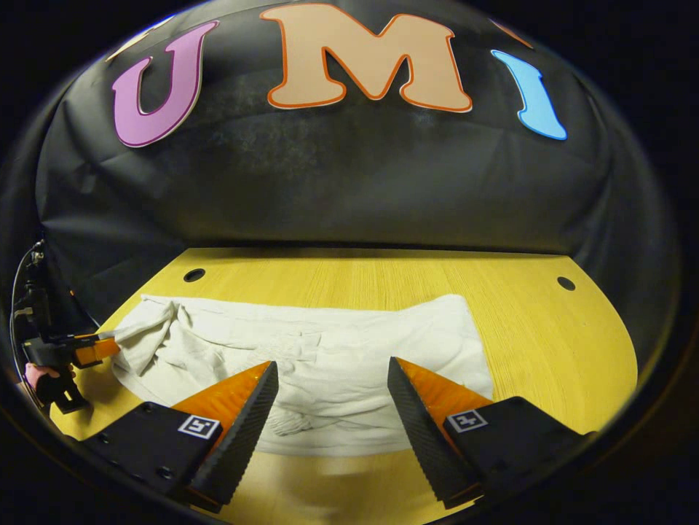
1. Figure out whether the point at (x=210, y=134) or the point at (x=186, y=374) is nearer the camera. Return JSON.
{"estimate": "point at (x=186, y=374)"}
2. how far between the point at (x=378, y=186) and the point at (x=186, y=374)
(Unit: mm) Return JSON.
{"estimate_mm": 441}
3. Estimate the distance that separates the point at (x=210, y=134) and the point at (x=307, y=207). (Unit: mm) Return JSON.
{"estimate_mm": 245}
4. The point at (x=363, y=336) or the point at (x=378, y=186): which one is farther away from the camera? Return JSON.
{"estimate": "point at (x=378, y=186)"}
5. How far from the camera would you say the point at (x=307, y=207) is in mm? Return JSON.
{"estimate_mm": 421}
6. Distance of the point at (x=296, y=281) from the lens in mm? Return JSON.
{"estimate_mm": 438}
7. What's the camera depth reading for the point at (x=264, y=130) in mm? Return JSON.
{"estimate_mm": 312}
